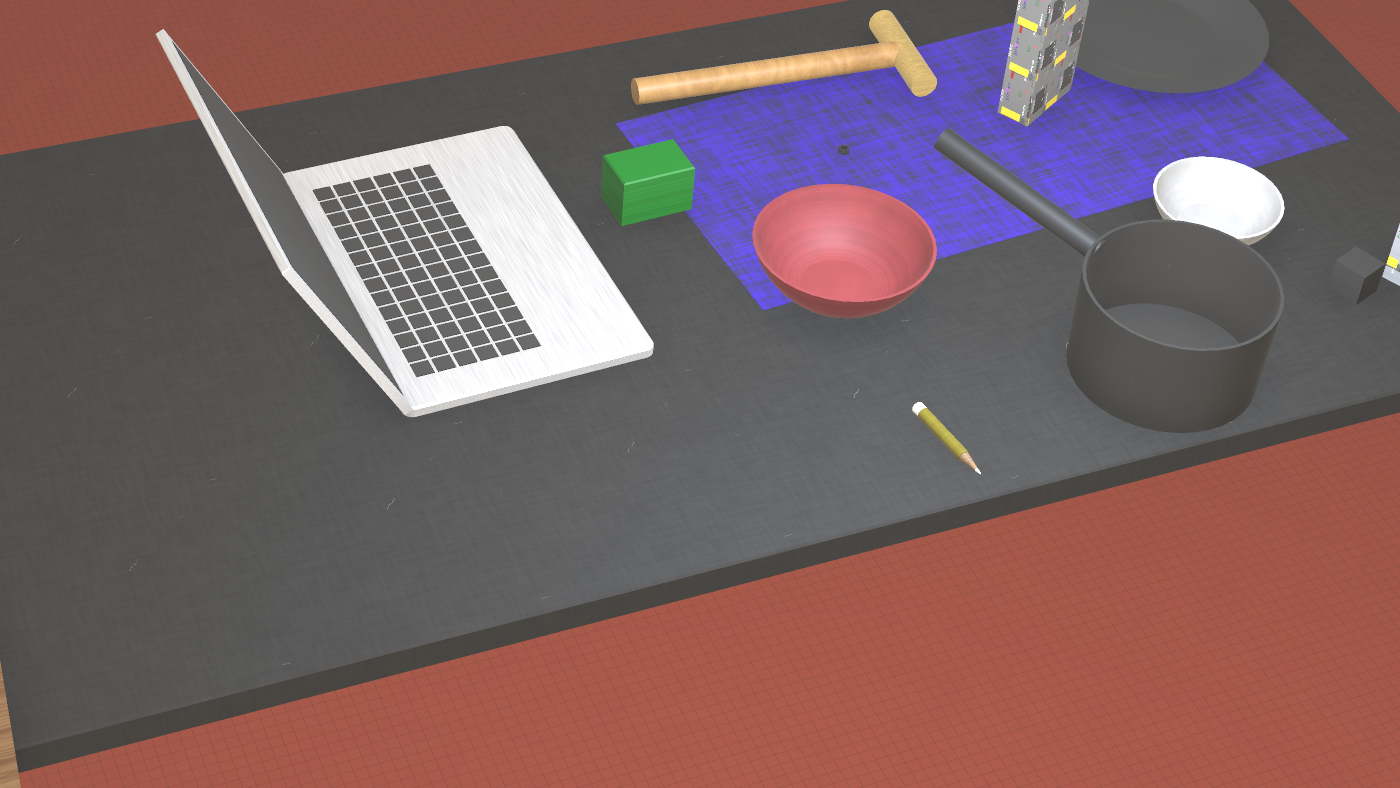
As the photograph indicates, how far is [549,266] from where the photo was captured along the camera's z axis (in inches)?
89.49

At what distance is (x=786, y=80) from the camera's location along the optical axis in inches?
98.64

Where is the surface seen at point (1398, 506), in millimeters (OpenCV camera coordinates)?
(823, 133, 3074)

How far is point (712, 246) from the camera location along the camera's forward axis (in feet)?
7.638

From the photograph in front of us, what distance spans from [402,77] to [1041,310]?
4.868 ft

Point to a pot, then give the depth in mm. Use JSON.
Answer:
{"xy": [1158, 302], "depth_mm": 2307}

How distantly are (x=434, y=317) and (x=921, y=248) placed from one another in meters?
0.431

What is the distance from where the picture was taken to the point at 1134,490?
10.043 ft

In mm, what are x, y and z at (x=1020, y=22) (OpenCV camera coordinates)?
(299, -346, 2432)

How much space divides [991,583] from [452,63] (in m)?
1.147

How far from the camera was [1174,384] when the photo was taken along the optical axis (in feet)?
7.067

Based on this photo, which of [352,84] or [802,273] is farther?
[352,84]

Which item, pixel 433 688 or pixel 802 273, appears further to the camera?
pixel 433 688

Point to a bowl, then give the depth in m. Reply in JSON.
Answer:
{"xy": [1219, 197], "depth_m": 2.422}

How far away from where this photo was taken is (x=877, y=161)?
243.7 cm

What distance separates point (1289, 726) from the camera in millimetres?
2809

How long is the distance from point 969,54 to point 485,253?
58.2 centimetres

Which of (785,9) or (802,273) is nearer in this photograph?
(802,273)

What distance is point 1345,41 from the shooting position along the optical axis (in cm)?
378.5
